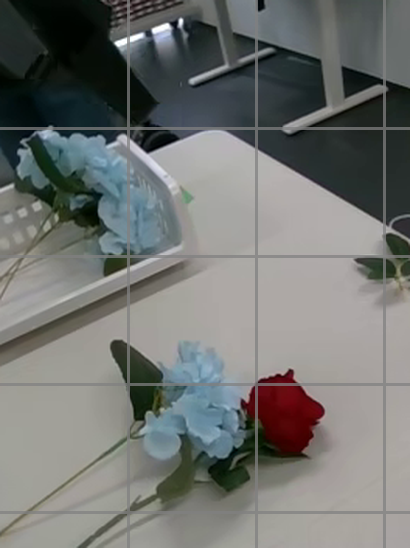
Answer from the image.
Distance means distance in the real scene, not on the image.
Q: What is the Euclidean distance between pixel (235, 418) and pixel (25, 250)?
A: 59.3 cm
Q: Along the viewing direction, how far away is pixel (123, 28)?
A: 456.0 cm
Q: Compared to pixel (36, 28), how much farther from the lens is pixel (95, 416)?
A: 36.8 cm
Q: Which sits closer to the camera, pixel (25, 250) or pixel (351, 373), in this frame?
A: Pixel (351, 373)
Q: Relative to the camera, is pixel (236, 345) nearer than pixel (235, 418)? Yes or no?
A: No
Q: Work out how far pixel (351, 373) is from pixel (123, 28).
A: 437.9 cm
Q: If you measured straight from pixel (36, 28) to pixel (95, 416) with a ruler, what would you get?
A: 47.3 cm
